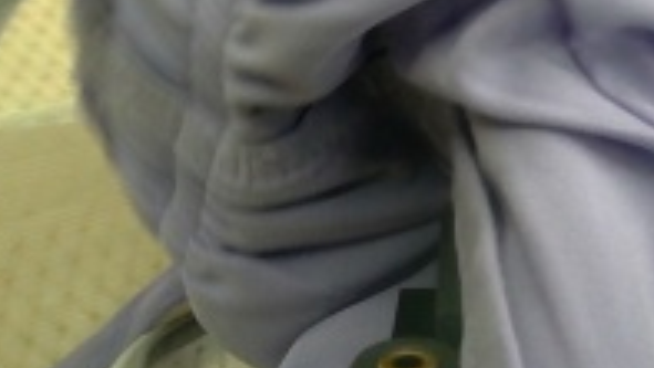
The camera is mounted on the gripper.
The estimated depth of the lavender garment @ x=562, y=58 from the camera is 7 cm.
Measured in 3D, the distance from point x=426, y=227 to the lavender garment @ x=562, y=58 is 3 cm.
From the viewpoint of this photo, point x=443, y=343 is 7 cm away.
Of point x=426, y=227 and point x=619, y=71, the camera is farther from point x=426, y=227.
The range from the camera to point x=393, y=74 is 9 cm.
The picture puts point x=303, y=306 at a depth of 10 cm.
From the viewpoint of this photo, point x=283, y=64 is 8 cm away.
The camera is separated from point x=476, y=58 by 7 cm.
